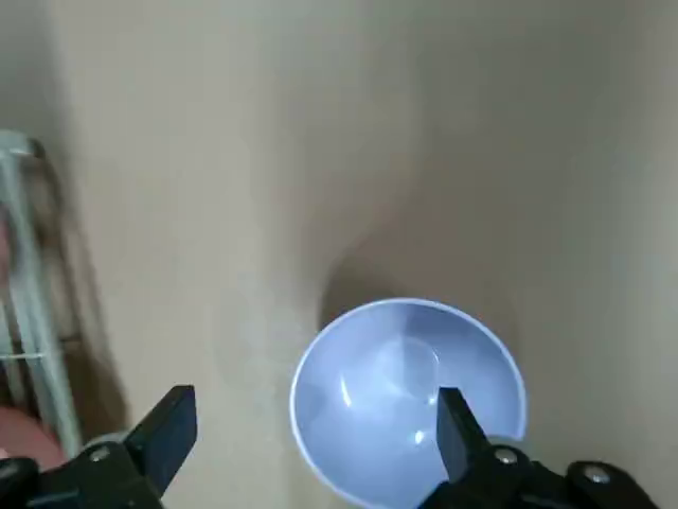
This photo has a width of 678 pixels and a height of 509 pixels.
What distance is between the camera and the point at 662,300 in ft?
0.859

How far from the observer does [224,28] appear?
26.2 centimetres

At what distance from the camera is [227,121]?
0.271 metres

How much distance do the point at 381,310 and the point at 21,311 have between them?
0.255m

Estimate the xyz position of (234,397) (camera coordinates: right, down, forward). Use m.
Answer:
(-0.078, 0.101, 0.302)

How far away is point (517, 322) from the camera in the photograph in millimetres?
273

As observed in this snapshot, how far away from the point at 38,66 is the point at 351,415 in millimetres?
318

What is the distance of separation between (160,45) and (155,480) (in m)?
0.264

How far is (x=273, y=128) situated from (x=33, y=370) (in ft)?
0.797

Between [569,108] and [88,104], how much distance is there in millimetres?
314

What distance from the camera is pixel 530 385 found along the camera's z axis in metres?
0.280

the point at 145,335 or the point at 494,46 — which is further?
the point at 145,335

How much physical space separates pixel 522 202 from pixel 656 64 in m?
0.108

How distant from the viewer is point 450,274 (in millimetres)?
273

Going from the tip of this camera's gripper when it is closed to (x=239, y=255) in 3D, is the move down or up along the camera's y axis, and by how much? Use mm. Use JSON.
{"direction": "up", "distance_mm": 54}

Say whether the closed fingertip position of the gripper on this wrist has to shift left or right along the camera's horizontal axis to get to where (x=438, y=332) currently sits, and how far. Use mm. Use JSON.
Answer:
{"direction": "right", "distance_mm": 71}

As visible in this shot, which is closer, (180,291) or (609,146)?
(609,146)

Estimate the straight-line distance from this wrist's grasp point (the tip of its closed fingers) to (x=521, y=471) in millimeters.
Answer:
82

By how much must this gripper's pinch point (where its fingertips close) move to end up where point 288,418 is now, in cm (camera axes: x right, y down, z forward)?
(-3.0, 6.5, 14.5)

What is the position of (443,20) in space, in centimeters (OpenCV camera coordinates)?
(6.3, -14.6, 24.9)

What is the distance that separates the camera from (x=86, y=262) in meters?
0.297

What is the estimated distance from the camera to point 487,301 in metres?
0.273

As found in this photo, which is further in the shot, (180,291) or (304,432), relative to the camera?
(180,291)

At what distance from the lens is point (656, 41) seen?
9.44 inches

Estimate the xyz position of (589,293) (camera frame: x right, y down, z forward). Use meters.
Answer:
(0.162, 0.021, 0.266)
